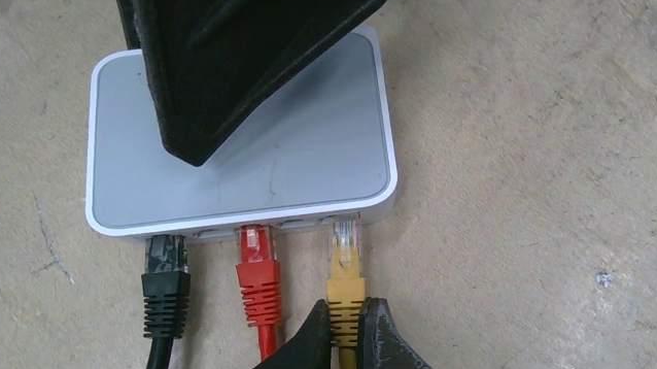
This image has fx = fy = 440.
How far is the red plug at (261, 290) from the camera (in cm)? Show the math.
Real size ≈ 1.2 cm
Endpoints: (242, 295), (279, 287)
Size in pixels = sqrt((279 - 242)^2 + (295 - 287)^2) = 38 px
Depth = focal length * real size / size in pixels = 440 * 1.2 / 38 = 13.9 cm
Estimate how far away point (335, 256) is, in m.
0.147
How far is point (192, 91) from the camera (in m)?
0.118
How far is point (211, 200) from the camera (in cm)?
14.5
